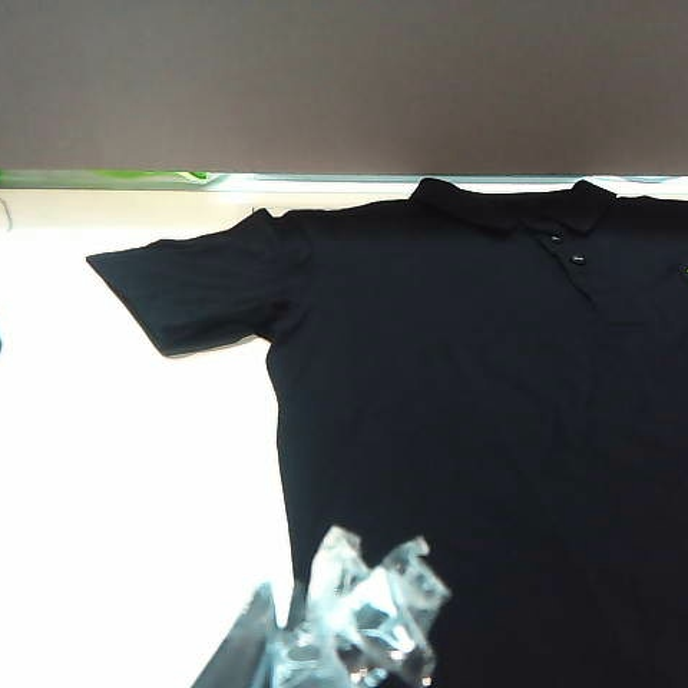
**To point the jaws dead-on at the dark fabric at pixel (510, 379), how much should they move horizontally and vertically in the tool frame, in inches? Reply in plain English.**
To center the dark fabric at pixel (510, 379) on the tool axis, the gripper moves 4.1 in to the right and 5.0 in down.

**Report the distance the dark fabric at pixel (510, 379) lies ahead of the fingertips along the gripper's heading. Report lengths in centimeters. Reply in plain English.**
The axial distance from the jaws to the dark fabric at pixel (510, 379) is 26.7 cm.

